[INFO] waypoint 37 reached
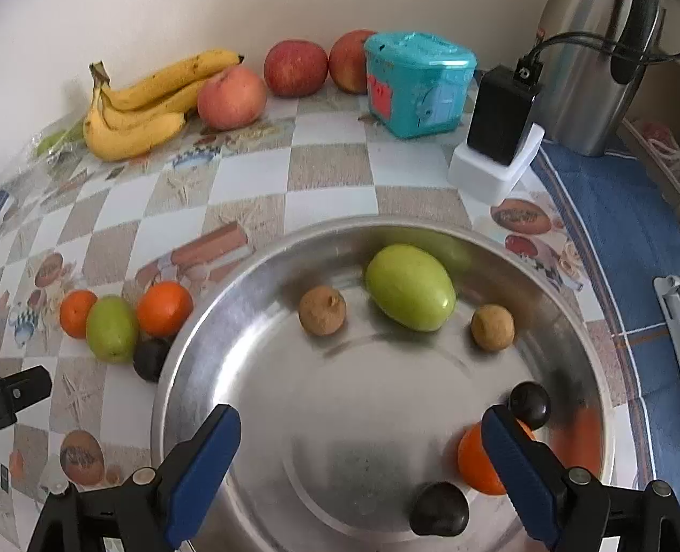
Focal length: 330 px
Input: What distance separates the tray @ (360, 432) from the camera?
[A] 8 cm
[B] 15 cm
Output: B
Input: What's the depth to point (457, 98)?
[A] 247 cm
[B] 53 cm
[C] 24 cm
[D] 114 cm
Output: C
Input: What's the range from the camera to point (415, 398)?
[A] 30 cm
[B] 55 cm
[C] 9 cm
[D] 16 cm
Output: D
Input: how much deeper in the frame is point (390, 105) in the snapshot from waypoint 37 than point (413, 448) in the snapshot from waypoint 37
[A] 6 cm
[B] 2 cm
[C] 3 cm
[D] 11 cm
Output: D
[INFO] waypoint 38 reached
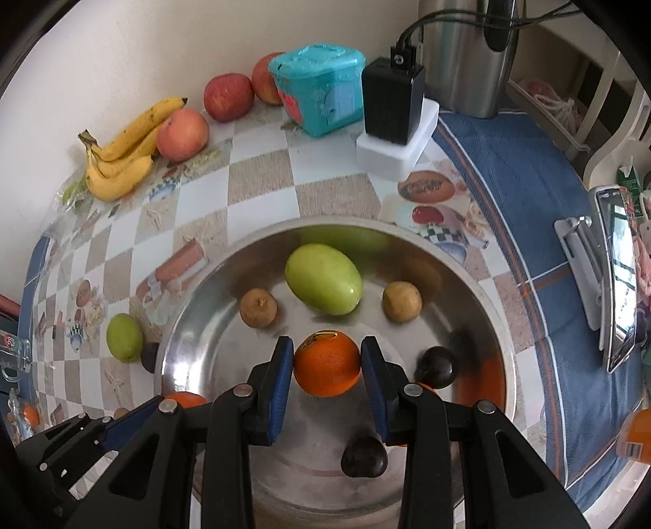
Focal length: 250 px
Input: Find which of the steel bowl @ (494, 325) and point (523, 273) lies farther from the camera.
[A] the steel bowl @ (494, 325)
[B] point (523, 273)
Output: B
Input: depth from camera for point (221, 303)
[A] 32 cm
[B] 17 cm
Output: B
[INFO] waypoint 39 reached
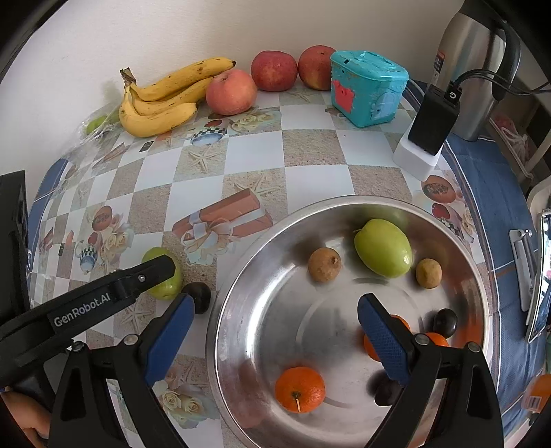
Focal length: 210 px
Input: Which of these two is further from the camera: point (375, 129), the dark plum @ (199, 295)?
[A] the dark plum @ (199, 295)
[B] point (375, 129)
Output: B
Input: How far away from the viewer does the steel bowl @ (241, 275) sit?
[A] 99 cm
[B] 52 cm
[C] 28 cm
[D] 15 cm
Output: D
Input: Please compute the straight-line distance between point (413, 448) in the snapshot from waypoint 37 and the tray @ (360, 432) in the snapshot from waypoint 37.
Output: 3 cm
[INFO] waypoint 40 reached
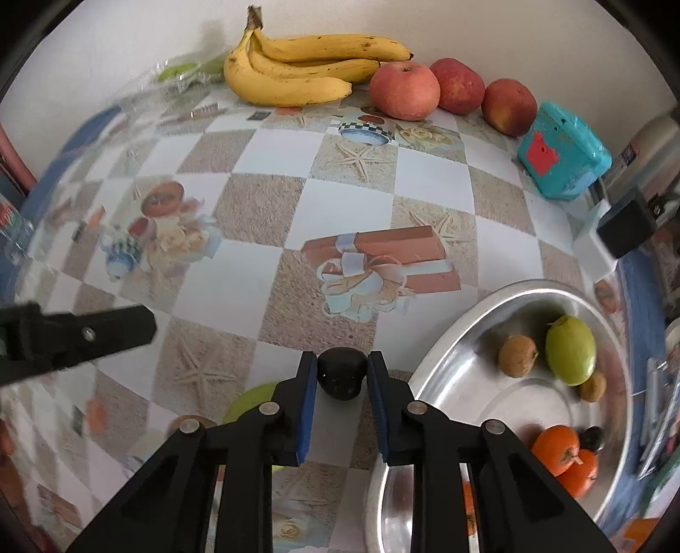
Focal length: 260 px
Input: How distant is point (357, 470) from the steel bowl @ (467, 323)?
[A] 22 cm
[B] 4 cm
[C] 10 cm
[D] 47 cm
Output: C
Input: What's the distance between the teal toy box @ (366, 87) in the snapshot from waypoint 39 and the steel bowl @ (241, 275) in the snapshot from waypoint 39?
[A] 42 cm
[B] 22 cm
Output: B
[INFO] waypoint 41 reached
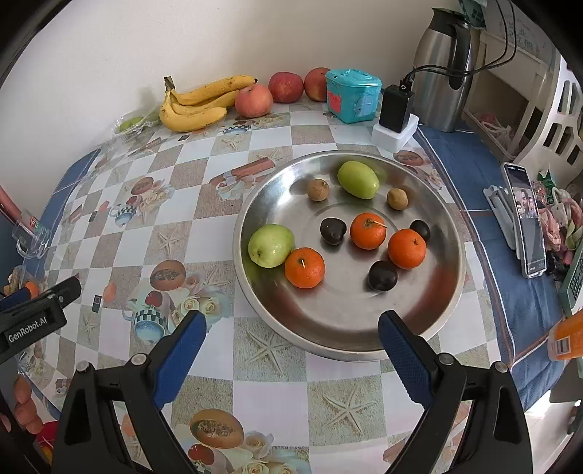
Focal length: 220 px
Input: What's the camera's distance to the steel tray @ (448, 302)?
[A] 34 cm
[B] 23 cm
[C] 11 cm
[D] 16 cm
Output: D
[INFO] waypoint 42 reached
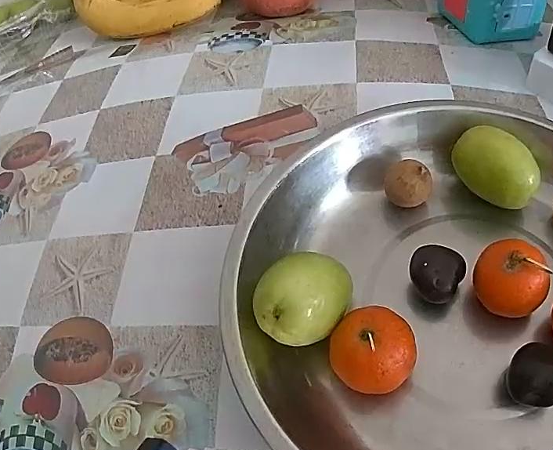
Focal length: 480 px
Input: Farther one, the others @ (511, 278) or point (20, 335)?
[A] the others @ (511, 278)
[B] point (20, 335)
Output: B
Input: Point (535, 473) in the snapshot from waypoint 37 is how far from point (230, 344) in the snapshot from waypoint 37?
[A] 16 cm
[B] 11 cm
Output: A
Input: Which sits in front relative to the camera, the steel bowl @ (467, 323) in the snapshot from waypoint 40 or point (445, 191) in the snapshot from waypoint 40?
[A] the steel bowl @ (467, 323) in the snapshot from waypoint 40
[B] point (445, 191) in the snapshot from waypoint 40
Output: A
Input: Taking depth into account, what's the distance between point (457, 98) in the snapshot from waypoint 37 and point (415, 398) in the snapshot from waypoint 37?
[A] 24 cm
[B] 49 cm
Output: A
